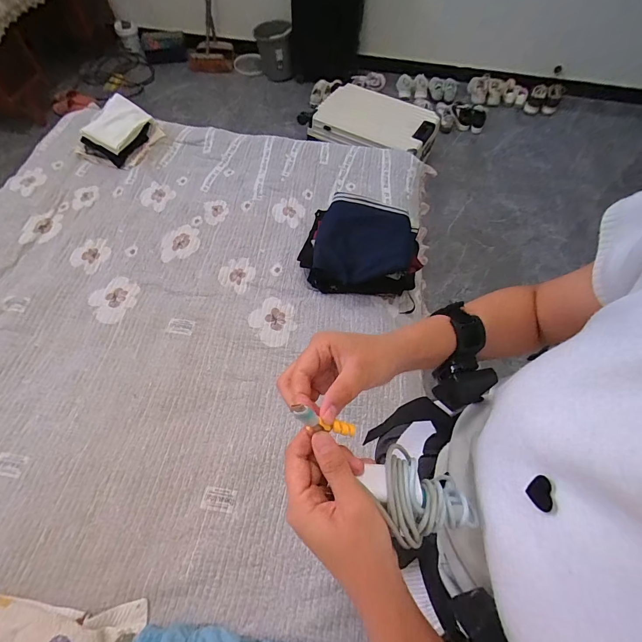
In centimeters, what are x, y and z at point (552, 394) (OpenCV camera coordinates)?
(15.1, 4.8, 22.9)

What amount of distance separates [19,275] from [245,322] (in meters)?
0.72

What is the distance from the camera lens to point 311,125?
188.1 cm

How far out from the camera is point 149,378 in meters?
0.96

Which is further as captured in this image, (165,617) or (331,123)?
(331,123)

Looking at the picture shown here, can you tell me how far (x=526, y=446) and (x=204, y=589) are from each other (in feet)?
2.61

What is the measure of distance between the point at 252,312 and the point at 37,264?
2.333ft

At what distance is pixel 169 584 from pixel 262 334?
1.987 ft

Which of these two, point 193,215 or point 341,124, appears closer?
point 193,215

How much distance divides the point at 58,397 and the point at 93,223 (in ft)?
2.05

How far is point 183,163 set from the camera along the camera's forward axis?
1.38m

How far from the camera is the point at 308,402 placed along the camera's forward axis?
0.26 meters

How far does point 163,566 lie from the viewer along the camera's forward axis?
0.76 meters

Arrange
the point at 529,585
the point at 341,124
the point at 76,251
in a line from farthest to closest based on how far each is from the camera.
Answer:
the point at 341,124, the point at 76,251, the point at 529,585

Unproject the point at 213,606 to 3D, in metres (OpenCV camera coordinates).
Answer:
(-0.220, 0.584, 0.720)

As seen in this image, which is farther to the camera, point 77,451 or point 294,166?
point 294,166

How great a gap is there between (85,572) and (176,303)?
67.6cm

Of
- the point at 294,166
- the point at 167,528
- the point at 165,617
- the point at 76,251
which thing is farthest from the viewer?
the point at 294,166

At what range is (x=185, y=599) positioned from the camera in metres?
0.73

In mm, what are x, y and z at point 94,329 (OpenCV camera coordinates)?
(-664, 25, 1031)

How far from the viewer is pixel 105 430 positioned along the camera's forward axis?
2.921ft

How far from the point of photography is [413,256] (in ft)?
3.52

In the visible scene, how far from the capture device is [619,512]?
0.568 feet
